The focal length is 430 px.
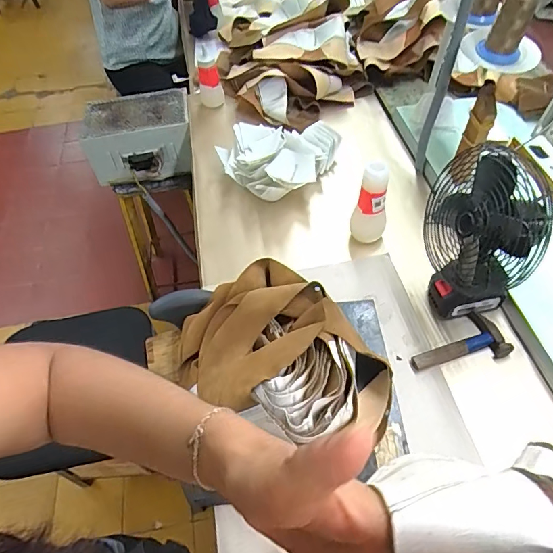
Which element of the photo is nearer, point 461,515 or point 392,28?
point 461,515

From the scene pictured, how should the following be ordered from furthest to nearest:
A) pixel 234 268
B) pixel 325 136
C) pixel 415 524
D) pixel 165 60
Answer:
pixel 165 60, pixel 325 136, pixel 234 268, pixel 415 524

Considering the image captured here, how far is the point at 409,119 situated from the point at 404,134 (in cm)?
5.0

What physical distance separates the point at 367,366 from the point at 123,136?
0.90 metres

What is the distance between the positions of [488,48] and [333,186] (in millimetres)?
413

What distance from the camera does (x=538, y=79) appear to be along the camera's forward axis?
114.0 cm

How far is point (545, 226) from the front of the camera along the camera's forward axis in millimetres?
557

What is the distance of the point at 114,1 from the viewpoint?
4.719 ft

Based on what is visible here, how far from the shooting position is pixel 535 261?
22.65 inches

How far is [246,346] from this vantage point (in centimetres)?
64.3

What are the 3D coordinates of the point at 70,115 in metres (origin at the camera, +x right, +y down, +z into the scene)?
(-1.161, -0.906, 2.444)

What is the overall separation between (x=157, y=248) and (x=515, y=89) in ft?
4.34

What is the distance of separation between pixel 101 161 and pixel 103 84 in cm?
159.2

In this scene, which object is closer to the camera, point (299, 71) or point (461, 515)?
point (461, 515)

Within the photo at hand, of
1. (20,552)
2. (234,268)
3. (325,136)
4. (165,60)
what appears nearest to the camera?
(20,552)

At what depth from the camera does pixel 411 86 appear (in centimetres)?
120.3

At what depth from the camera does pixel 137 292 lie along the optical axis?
1.76 metres

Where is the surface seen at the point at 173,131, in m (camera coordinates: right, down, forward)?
(-0.280, -0.393, 1.175)

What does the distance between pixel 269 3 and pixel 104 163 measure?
0.81 metres

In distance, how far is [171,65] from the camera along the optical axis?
1647 millimetres

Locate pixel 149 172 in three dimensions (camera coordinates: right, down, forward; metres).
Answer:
(-0.362, -0.295, 1.232)

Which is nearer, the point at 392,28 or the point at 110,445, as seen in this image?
the point at 110,445

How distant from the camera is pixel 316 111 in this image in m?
1.14
